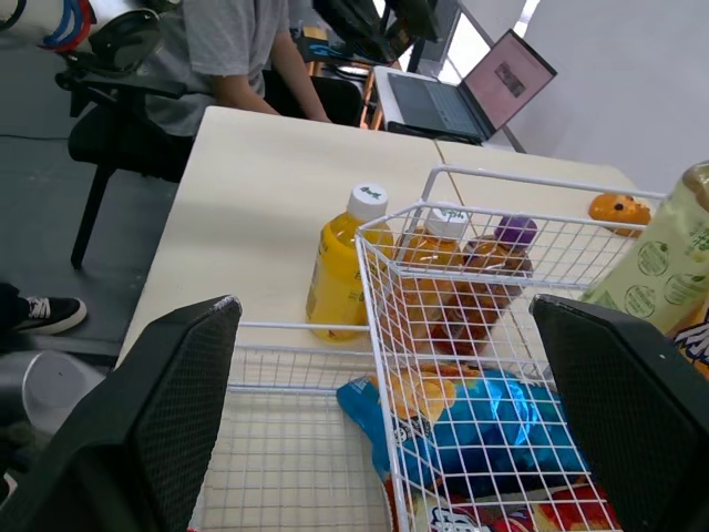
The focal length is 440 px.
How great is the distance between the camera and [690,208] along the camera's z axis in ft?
0.621

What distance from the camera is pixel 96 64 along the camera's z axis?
14.44 inches

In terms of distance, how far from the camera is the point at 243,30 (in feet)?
2.908

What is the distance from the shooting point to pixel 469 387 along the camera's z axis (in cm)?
27.6

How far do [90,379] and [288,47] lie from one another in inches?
34.87

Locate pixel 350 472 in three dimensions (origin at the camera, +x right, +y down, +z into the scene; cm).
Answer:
(-0.5, 15.1, 31.8)

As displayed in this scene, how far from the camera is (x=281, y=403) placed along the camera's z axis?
1.153 feet

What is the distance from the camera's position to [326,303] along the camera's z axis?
368 mm

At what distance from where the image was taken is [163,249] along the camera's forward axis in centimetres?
44.3

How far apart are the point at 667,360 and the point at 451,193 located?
0.593 m

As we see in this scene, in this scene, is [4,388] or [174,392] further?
[4,388]

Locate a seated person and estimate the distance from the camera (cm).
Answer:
(232, 50), 89.4 cm

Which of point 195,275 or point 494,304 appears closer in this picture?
point 494,304

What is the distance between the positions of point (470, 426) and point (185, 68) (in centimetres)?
98.2

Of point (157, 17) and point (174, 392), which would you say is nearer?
point (174, 392)

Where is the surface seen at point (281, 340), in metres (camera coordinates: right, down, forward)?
(-0.068, 0.066, 0.395)

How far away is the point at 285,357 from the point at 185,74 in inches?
32.73

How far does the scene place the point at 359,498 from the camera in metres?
0.307
